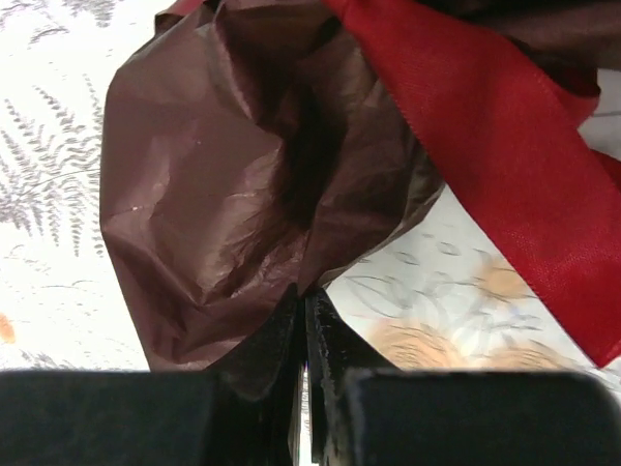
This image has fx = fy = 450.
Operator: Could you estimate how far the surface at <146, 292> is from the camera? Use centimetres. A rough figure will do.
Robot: The camera is 14 centimetres from the surface at <146, 292>.
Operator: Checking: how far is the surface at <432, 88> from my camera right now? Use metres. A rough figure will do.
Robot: Around 0.09 metres.
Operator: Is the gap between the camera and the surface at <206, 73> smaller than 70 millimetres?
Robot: No
